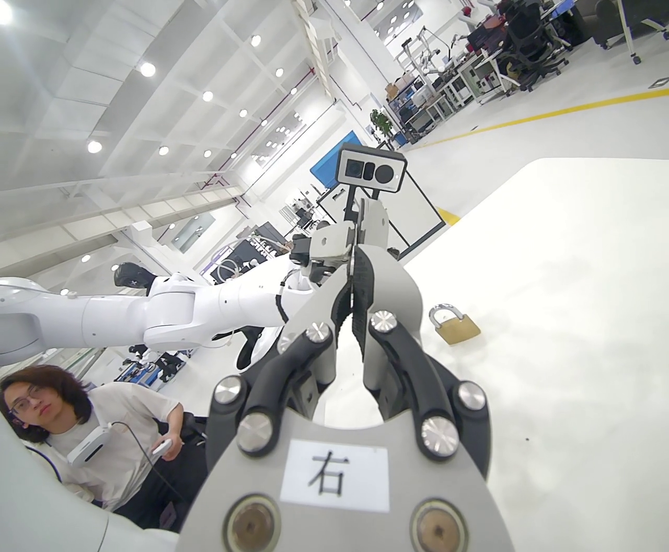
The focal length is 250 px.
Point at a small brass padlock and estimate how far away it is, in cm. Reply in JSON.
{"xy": [453, 325], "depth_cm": 31.1}
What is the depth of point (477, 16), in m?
4.25
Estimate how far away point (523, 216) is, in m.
0.39
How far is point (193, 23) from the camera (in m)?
2.70
